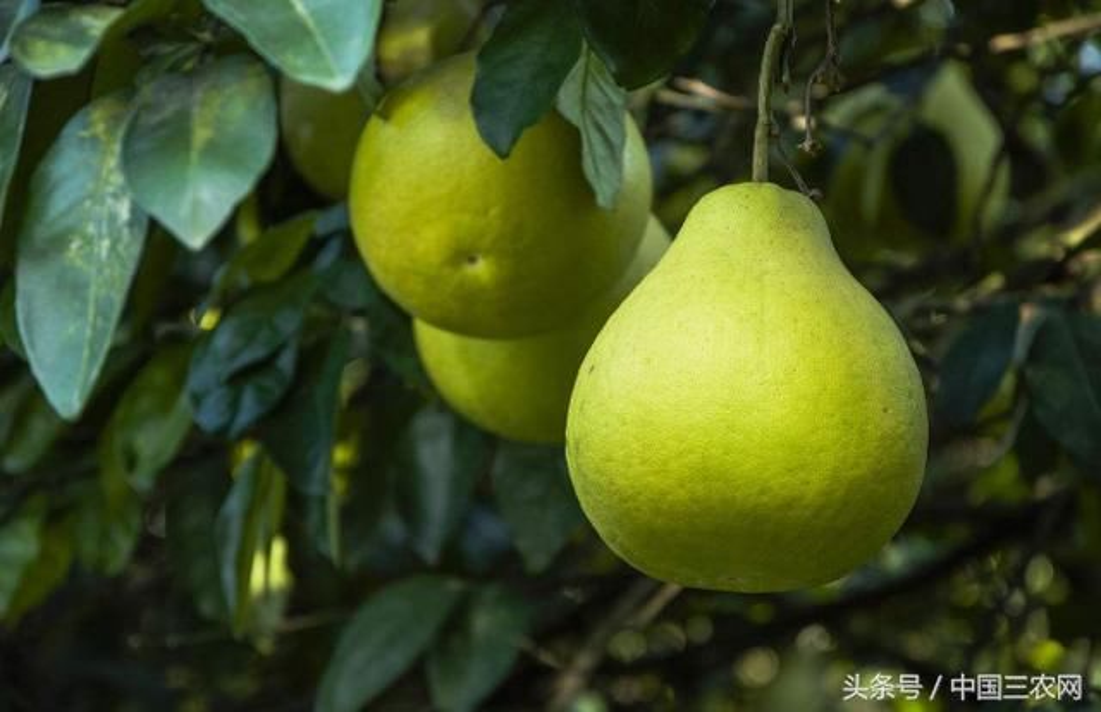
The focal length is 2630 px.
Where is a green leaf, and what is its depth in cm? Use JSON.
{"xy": [78, 257], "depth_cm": 114.3}
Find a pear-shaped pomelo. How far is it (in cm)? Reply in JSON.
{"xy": [749, 408], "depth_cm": 107.9}
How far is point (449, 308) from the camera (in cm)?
130.6
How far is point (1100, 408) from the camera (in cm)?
152.1
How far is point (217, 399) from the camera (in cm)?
148.6
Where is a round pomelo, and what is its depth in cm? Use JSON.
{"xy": [487, 214], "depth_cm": 126.4}
